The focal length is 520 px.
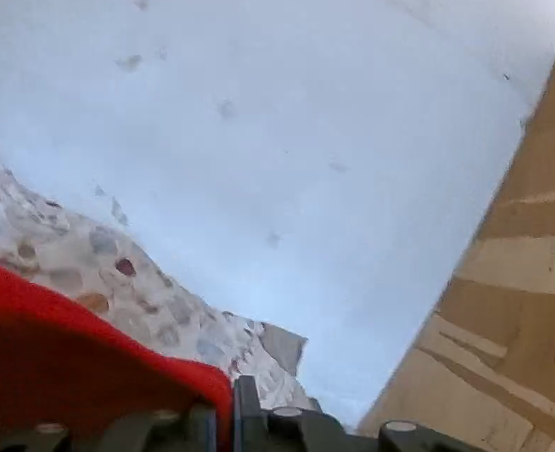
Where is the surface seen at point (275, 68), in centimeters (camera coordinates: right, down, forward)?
(0.1, -56.8, 183.7)

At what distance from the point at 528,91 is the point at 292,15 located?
0.977 meters

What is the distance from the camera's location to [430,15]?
1889mm

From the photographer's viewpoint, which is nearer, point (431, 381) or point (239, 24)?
point (431, 381)

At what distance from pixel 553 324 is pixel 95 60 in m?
1.711

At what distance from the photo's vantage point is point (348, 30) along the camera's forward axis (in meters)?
1.864

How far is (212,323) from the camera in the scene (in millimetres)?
1043

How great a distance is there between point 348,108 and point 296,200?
387 mm

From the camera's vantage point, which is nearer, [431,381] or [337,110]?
[431,381]

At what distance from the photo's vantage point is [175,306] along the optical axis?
0.986 metres

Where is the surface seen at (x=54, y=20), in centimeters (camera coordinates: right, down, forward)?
(-84.9, -82.5, 180.5)

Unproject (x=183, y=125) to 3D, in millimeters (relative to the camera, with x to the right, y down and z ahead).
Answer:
(-326, -355, 1802)

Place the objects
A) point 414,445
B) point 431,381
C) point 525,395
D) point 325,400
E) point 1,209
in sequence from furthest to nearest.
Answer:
point 325,400 > point 431,381 > point 525,395 > point 1,209 > point 414,445

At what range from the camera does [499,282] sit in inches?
55.57

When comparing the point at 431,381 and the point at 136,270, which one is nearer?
the point at 136,270

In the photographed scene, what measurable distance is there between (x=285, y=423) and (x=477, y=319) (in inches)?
57.38

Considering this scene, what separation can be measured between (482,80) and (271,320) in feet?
4.008

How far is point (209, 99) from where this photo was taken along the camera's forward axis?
5.954 feet

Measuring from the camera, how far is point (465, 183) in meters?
1.842

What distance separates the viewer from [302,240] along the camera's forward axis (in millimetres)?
1795

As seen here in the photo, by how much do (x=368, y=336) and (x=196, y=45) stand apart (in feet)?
3.976

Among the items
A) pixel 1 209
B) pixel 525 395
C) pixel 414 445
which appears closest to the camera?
pixel 414 445

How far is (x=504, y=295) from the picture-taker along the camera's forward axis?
134.3 cm
